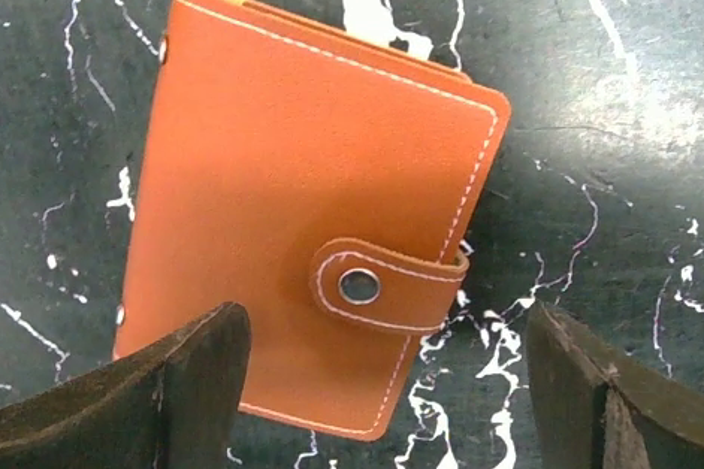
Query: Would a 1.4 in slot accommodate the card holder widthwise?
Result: No
